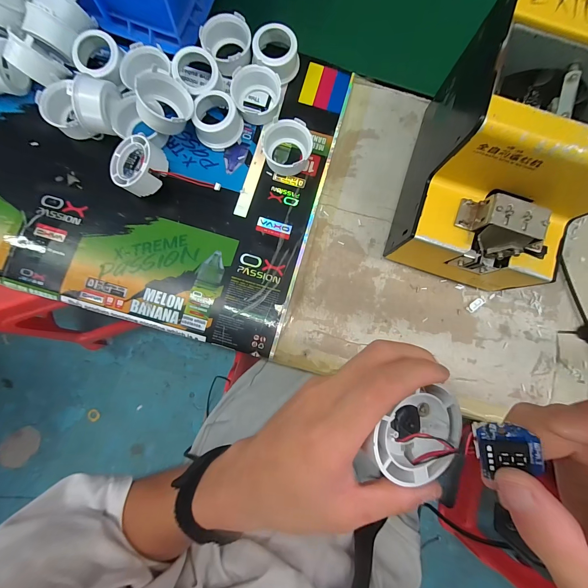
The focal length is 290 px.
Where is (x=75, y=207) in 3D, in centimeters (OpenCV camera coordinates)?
(-23.3, -9.2, 30.7)

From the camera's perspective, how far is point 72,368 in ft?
3.22

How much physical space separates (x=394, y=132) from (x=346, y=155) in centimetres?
6.4

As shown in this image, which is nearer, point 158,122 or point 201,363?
point 158,122

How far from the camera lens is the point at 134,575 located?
0.699ft

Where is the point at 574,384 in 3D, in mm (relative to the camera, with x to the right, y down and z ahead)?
(297, 95, 305)

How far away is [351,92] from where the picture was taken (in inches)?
13.39

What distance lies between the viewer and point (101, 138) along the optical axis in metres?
0.33

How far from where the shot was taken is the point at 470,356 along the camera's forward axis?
307 millimetres

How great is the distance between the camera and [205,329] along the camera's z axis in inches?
11.64

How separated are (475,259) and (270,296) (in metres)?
0.19

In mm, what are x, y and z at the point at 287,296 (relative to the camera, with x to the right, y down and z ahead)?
(-7, 2, 304)

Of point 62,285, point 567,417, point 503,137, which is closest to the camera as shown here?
point 567,417

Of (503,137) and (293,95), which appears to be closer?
(503,137)

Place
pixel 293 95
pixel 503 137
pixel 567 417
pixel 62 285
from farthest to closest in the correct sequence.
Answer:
pixel 293 95, pixel 62 285, pixel 503 137, pixel 567 417

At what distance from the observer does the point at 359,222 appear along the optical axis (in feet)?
1.07

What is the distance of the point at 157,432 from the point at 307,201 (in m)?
0.97

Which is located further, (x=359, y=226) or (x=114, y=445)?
(x=114, y=445)

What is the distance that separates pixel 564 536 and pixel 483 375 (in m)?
0.22

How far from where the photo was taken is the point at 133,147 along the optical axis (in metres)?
0.29

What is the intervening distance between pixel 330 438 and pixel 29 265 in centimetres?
34.3

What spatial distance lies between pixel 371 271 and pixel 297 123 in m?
0.18

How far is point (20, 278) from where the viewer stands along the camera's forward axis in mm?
292
